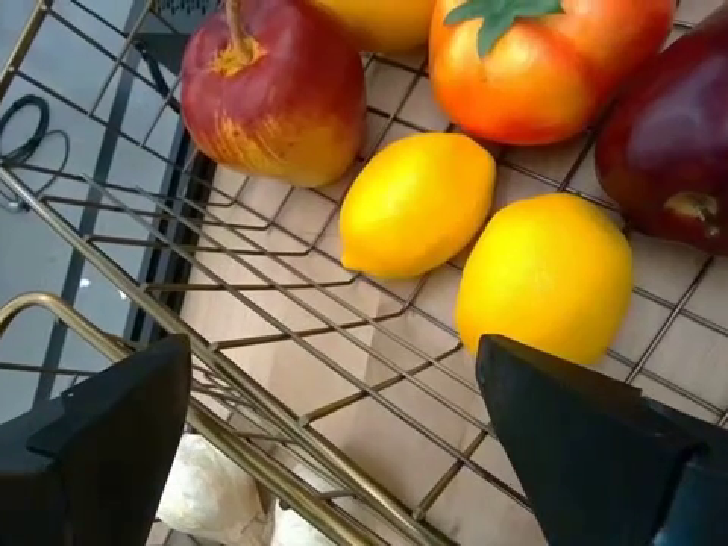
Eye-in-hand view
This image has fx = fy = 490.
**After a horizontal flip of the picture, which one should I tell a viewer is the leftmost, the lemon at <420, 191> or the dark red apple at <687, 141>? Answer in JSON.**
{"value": "the dark red apple"}

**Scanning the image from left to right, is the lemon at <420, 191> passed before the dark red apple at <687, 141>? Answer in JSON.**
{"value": "yes"}

